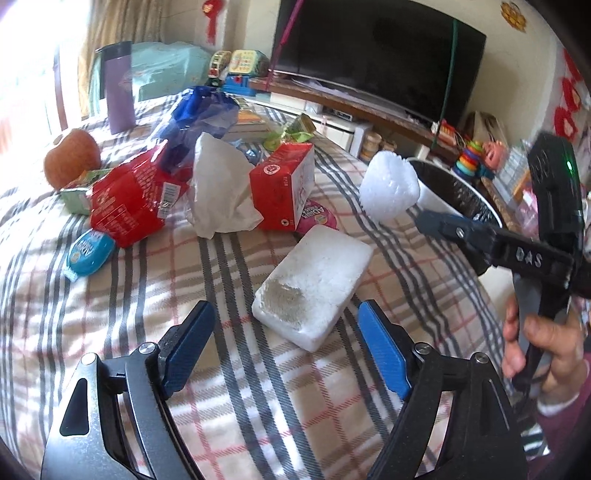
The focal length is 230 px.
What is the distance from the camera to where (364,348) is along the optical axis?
13.6 cm

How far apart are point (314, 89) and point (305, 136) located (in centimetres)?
110.9

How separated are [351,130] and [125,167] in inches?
46.50

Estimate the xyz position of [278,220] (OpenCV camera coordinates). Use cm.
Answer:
(-0.4, -1.7, 17.1)

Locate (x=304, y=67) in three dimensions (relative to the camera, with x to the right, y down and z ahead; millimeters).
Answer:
(129, -1109, 1120)

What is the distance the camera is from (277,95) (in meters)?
1.16

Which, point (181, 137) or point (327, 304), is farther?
point (181, 137)

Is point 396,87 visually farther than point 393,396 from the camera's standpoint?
Yes

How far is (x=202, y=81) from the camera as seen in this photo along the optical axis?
4.317 ft

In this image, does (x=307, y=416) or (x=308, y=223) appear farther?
(x=308, y=223)

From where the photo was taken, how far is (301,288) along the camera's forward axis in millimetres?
130

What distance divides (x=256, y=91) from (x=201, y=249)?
1.48m

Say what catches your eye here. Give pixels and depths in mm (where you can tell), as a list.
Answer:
- red carton (282, 186): 152 mm
- white foam block (314, 286): 131 mm
- blanket (110, 314): 122 mm
- bin (454, 192): 351 mm
- purple tumbler (118, 88): 263 mm
- apple (72, 157)

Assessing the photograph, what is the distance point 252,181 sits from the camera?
0.509 ft

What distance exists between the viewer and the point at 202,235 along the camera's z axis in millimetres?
172

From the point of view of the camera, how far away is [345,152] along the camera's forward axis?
13.15 inches

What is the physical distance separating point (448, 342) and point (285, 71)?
62.98 inches

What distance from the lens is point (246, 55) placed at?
3.760ft
